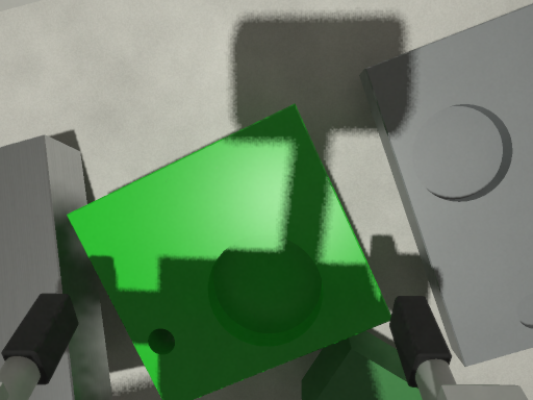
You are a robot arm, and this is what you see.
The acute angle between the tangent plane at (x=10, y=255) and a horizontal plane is 17 degrees.
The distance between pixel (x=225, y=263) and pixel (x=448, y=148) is 10 centimetres.
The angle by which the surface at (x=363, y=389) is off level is 0 degrees.
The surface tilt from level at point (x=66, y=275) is 89 degrees.
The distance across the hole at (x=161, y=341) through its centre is 1 centimetre.
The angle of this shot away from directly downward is 9 degrees.
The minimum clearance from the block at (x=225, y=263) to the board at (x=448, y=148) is 2 centimetres.
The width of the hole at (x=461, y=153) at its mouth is 4 centimetres.
